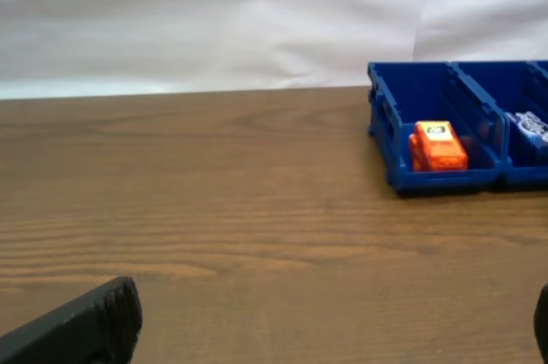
**Question:** gripper has to go right for the tray at pixel (x=439, y=175)?
**Answer:** yep

**Question:** how far ahead of the gripper tips is the tray at pixel (x=439, y=175) along its axis
[meters]
**Answer:** 0.263

